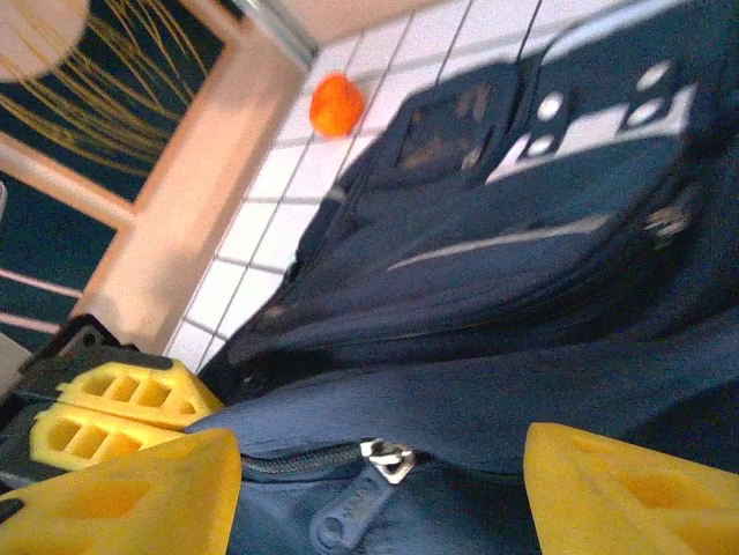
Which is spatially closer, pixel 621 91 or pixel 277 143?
pixel 621 91

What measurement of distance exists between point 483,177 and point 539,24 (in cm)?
24.1

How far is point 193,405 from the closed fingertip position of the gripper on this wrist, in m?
0.085

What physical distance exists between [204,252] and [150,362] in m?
0.612

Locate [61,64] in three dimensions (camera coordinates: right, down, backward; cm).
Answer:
(-40.8, -28.9, -59.9)

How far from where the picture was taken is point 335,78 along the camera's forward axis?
1.867 ft

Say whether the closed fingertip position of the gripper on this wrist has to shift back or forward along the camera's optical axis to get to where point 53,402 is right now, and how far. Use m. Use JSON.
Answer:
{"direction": "forward", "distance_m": 0.064}

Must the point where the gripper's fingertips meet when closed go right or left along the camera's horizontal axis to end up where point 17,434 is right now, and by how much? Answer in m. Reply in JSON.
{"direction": "left", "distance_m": 0.118}

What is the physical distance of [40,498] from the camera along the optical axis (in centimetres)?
6.5

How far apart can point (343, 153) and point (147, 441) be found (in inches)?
19.37

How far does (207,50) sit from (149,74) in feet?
0.347

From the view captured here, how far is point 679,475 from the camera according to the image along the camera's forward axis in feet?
0.223

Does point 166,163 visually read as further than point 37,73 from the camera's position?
Yes

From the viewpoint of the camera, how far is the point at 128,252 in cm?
68.5

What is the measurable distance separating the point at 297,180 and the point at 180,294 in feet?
0.920

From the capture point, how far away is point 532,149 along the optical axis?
31.2cm

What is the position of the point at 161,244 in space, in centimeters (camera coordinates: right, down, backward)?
(-32.8, -5.9, -71.5)

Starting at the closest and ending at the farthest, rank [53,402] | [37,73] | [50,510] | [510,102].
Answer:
[50,510]
[53,402]
[510,102]
[37,73]

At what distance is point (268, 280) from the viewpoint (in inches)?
22.30

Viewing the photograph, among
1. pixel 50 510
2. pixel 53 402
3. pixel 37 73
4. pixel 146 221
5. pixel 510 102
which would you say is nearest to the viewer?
pixel 50 510

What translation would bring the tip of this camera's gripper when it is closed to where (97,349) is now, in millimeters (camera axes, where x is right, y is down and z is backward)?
(-107, -8, -82)

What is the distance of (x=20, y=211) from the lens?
589 mm

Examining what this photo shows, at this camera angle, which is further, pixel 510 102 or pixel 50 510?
pixel 510 102

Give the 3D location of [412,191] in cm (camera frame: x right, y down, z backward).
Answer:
(3.5, -7.4, -37.1)

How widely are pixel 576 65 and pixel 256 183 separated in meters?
0.497

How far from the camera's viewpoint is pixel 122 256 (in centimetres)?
68.1

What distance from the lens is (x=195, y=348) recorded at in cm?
60.7
